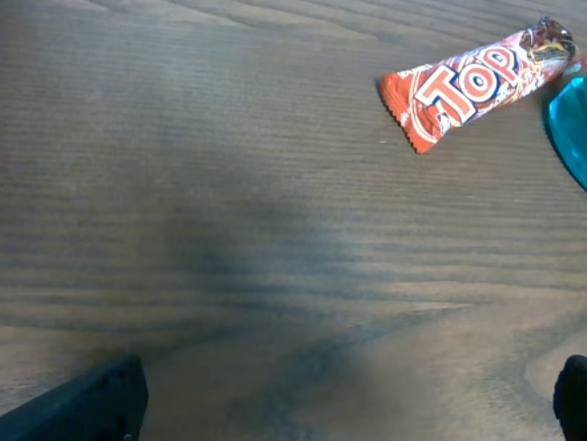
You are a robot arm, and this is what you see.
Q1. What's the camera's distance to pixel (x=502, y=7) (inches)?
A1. About 12.8 inches

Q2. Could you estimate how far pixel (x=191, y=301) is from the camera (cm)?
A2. About 18.7 centimetres

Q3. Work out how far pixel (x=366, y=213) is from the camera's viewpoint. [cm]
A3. About 22.0 centimetres

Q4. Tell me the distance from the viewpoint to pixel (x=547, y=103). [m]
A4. About 0.283 metres

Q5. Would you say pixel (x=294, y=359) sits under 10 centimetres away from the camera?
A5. Nope

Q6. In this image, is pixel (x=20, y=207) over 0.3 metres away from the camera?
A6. Nope

